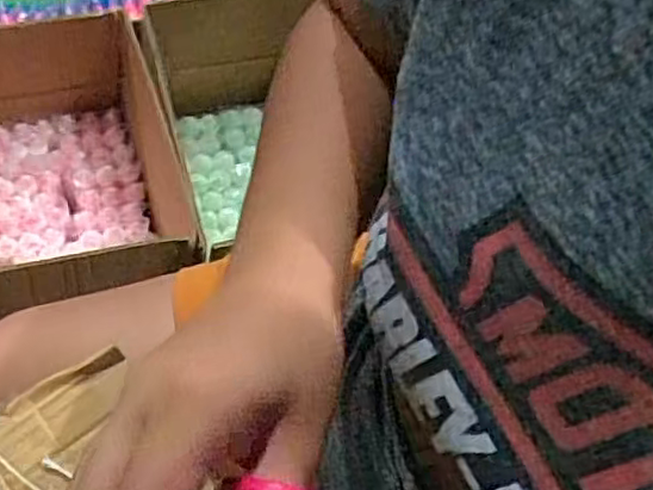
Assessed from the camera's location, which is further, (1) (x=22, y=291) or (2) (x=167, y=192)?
(2) (x=167, y=192)

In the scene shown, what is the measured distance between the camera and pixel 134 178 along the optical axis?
998mm

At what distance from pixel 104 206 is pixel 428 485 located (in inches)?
29.15

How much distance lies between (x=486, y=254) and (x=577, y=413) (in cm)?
5.4

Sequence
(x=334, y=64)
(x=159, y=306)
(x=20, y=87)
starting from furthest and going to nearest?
(x=20, y=87), (x=159, y=306), (x=334, y=64)

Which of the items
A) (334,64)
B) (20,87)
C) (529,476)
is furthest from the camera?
(20,87)

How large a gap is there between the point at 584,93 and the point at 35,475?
313 millimetres

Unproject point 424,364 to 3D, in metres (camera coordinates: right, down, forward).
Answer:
(0.032, 0.041, 0.262)

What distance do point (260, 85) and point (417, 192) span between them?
2.885 feet

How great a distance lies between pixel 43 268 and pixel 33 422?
36.3 centimetres

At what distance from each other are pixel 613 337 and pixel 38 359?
39.6 cm

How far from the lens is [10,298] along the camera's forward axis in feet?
2.337

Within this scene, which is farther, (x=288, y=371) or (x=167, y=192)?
(x=167, y=192)

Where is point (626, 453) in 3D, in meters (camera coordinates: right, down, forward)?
(0.084, 0.060, 0.228)

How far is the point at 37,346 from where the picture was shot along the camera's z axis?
0.496m

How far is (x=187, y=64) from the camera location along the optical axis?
1.006 metres

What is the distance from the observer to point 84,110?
100.2cm

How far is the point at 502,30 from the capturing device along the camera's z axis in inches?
9.61

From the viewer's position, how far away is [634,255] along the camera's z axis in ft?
0.711

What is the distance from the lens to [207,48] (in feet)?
3.266

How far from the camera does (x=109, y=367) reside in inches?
15.40

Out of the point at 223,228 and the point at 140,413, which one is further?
the point at 223,228

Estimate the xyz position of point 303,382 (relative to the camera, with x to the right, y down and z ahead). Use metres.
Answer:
(-0.008, 0.043, 0.233)
